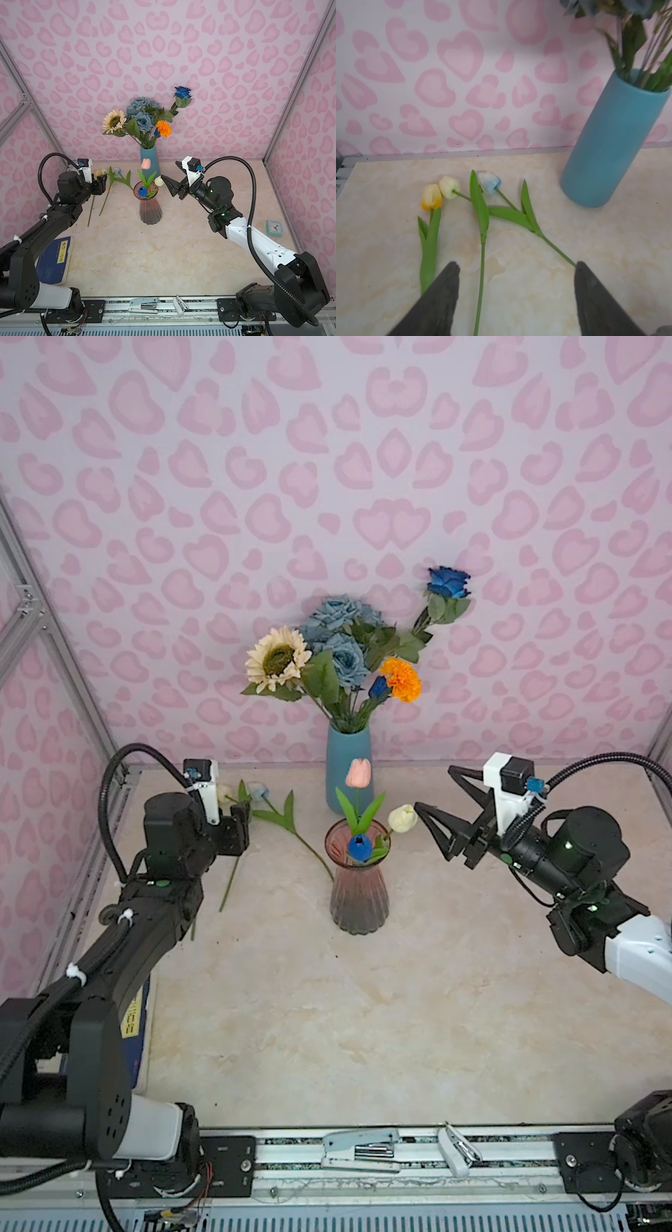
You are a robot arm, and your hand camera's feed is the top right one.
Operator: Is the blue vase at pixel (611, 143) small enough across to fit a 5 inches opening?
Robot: yes
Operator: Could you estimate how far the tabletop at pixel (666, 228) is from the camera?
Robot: roughly 14.1 inches
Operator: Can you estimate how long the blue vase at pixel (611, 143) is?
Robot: roughly 8.1 inches
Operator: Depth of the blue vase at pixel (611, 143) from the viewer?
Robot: roughly 10.7 inches
